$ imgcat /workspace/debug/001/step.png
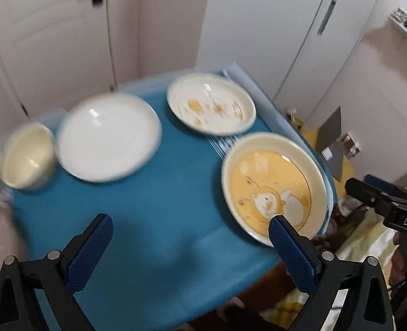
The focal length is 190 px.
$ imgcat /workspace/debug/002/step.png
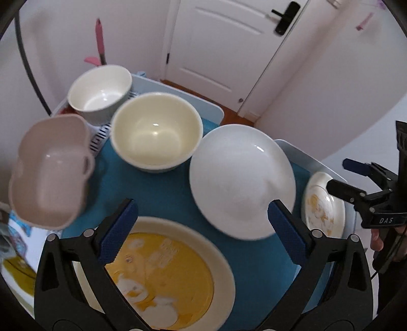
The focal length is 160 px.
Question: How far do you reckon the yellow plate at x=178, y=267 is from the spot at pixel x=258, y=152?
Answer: 22.3 centimeters

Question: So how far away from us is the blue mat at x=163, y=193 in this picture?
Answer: 21.1 centimeters

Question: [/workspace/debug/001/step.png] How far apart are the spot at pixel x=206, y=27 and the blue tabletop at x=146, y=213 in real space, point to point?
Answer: 49.3 centimeters

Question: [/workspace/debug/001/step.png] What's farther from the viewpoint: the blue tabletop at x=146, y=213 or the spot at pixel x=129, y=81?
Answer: the spot at pixel x=129, y=81

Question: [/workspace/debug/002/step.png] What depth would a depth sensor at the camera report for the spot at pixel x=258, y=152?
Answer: 26.2 centimeters

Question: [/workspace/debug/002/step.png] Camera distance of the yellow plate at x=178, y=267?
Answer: 16.6 centimeters

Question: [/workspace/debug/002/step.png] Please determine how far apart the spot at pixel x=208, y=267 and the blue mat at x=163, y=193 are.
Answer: 12.3 centimeters

